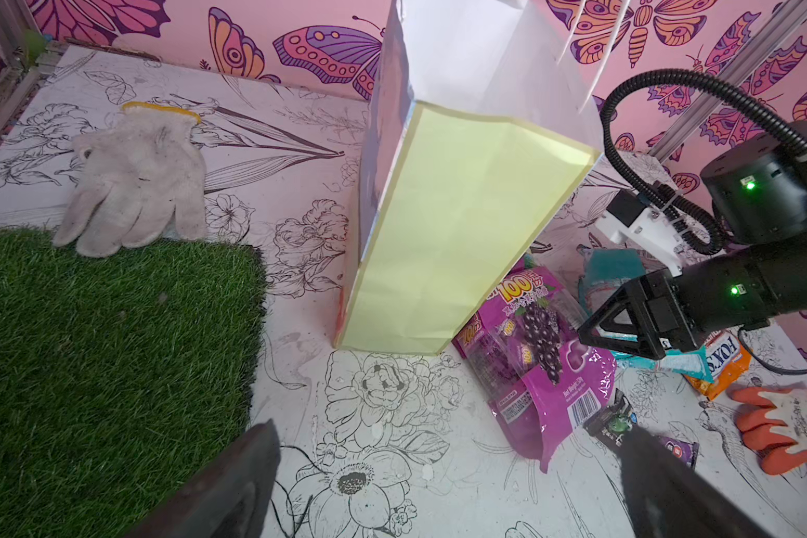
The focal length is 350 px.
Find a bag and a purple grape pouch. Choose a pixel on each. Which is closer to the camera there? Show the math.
Bag: at (482, 146), depth ≈ 17.8 cm
Purple grape pouch: at (547, 378), depth ≈ 33.5 cm
Depths: 17.8 < 33.5
Closer to the camera: bag
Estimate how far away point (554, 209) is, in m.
0.22
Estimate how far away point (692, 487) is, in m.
0.07
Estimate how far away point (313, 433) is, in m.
0.30
